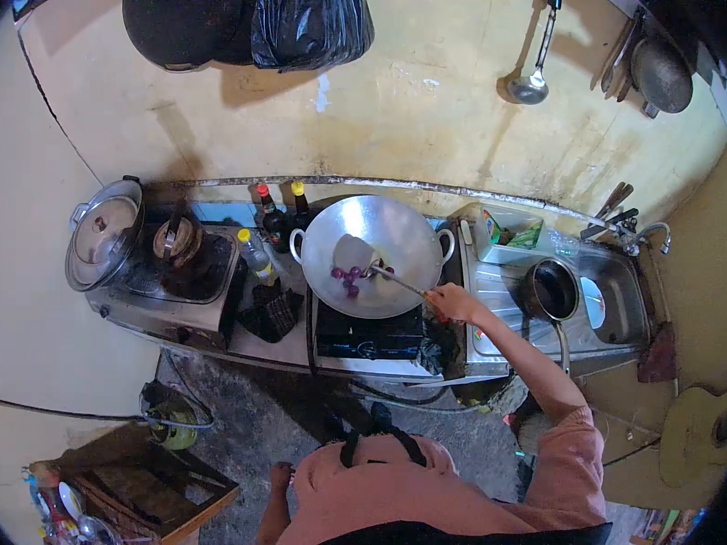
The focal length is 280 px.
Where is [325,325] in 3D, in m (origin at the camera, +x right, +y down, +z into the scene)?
(-0.096, 0.137, 0.704)

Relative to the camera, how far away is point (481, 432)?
1203 mm

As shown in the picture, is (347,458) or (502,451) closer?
(347,458)

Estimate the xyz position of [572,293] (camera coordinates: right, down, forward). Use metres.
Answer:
(0.625, 0.061, 0.660)

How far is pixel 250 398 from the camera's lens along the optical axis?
1.148m

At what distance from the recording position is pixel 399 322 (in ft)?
2.321

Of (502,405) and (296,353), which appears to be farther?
(502,405)

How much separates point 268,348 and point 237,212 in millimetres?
464

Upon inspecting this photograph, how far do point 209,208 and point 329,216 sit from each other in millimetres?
462

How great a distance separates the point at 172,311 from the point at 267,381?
26.14 inches

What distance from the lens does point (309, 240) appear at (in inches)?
26.38

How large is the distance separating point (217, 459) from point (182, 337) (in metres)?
0.748

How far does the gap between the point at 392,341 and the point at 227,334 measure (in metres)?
0.478

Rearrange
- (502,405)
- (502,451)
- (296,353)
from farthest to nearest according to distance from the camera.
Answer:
(502,451) > (502,405) > (296,353)

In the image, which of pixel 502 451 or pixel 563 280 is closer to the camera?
pixel 563 280

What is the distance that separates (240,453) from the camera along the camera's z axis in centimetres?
100.9

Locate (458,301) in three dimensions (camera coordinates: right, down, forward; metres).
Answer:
(0.154, 0.046, 0.433)

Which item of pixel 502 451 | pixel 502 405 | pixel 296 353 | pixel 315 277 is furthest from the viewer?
pixel 502 451

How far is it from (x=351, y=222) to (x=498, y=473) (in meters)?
1.524

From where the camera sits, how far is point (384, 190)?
749 millimetres

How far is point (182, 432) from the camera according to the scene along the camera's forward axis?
0.878m

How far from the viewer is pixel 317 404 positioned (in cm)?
118.8

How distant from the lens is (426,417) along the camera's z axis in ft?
3.940
